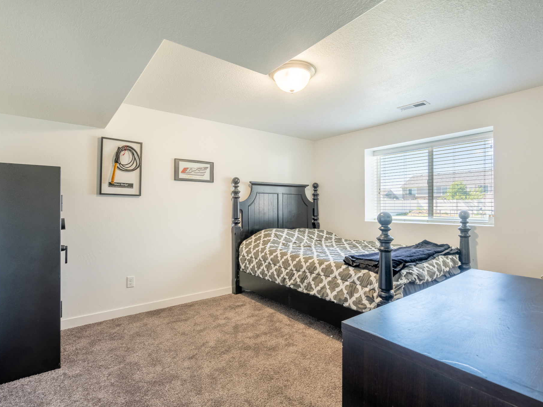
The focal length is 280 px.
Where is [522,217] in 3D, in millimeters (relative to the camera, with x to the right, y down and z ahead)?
(2290, 128, 2653)

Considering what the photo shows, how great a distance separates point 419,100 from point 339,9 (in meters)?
2.17

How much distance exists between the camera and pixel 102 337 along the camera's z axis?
236 cm

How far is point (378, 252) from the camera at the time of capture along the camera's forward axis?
2642 mm

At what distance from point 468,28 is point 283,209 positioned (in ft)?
9.06

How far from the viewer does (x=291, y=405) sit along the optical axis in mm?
1566

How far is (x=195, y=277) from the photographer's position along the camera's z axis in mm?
3328

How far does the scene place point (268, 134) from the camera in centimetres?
404

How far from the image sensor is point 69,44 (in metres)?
1.32

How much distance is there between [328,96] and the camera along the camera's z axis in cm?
273

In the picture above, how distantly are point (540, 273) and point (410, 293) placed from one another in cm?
142

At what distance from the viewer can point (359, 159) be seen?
3966mm

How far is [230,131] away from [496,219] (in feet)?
10.0

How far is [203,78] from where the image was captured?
2.33m

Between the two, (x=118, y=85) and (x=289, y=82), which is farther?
(x=289, y=82)

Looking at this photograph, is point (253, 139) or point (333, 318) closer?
point (333, 318)

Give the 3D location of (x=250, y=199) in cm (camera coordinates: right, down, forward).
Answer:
(-28, -5, 370)

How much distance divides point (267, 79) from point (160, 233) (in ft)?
6.41

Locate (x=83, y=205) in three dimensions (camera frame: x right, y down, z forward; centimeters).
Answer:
(-179, 2, 263)

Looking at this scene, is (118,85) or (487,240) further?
(487,240)

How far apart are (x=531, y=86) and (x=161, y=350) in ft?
12.6

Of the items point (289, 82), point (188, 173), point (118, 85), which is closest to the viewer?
point (118, 85)

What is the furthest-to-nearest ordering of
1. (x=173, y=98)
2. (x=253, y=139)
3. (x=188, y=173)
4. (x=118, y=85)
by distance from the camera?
(x=253, y=139) > (x=188, y=173) > (x=173, y=98) > (x=118, y=85)
